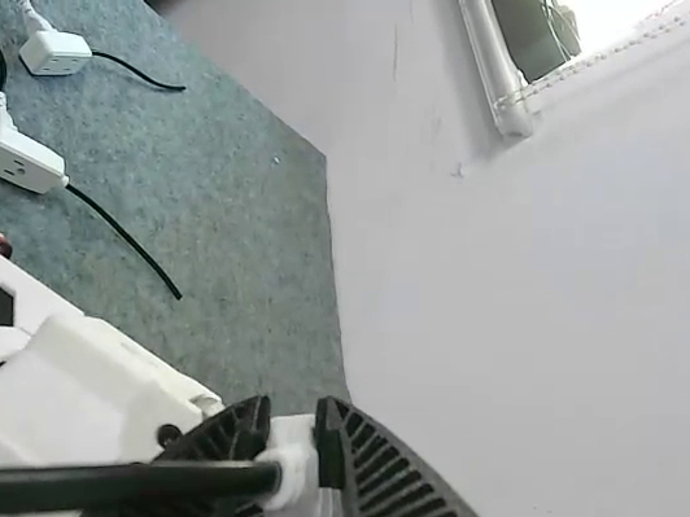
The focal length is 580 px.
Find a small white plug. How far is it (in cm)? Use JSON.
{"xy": [53, 52], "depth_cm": 43.7}
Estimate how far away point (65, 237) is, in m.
0.423
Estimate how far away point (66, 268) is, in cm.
41.5
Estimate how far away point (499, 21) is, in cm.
68.4
